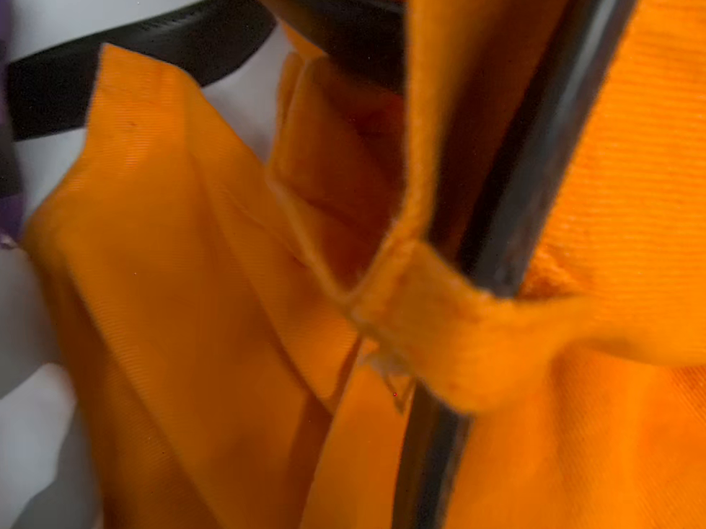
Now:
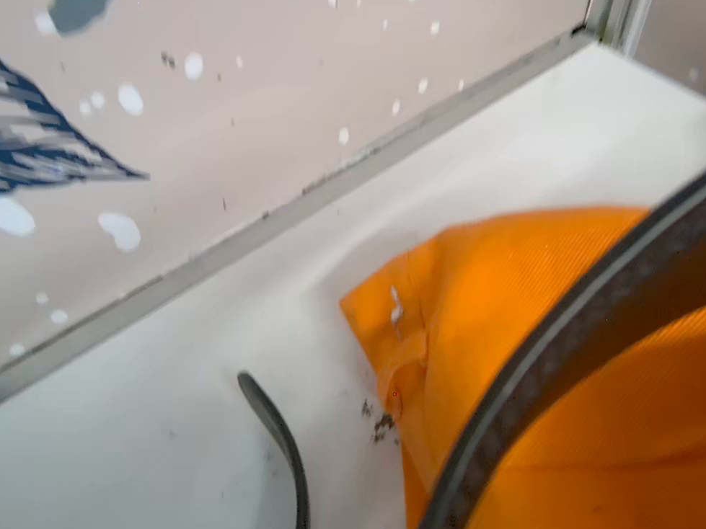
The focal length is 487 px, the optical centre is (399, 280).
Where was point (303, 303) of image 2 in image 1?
out of view
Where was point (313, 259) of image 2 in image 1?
out of view
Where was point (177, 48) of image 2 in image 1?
out of view
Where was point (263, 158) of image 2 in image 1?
out of view
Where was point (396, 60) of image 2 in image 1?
out of view
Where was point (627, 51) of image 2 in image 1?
out of view
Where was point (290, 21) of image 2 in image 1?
out of view
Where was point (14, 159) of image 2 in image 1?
out of view
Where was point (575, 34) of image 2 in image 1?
out of view
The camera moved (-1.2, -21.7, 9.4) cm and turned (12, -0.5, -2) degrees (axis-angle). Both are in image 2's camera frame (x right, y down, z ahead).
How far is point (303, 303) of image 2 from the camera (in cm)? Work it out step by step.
Match in image 1: out of view, so can't triangulate
Depth ≈ 29.2 cm
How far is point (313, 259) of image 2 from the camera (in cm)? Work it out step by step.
Match in image 1: out of view, so can't triangulate
Depth ≈ 31.0 cm
